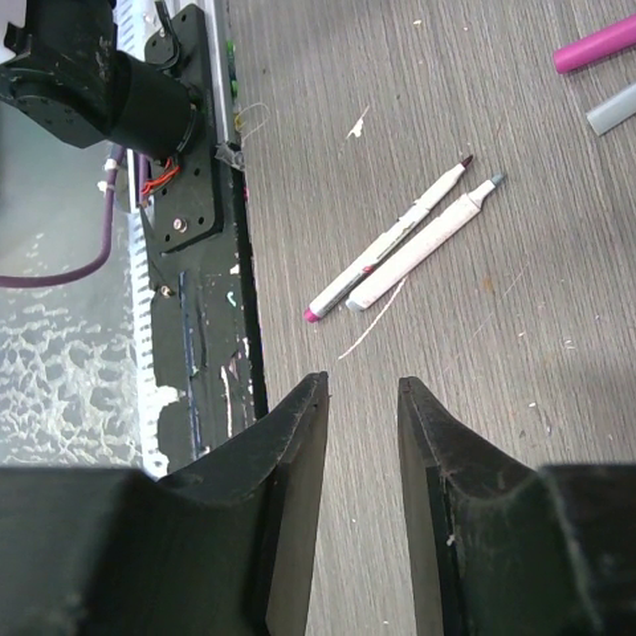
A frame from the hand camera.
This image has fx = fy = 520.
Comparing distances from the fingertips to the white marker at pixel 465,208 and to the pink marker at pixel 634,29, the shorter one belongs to the white marker.
